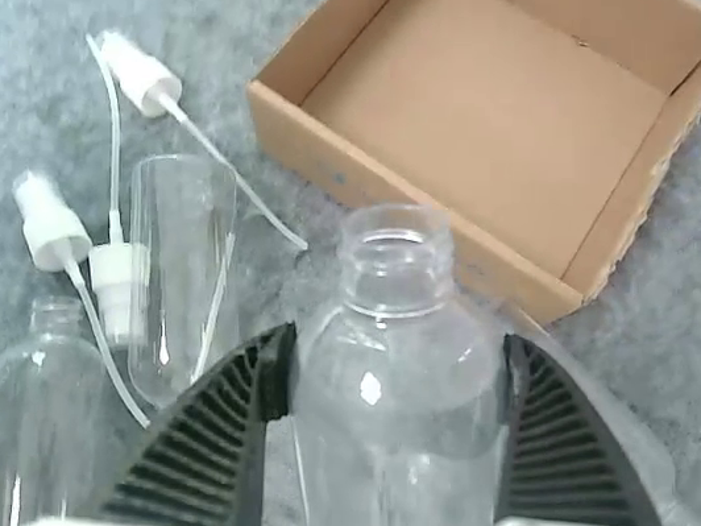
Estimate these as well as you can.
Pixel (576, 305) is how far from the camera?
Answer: 8.5 inches
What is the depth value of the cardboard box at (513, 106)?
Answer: 12.2 inches
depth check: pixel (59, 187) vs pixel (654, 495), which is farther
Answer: pixel (59, 187)
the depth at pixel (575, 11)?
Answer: 11.8 inches
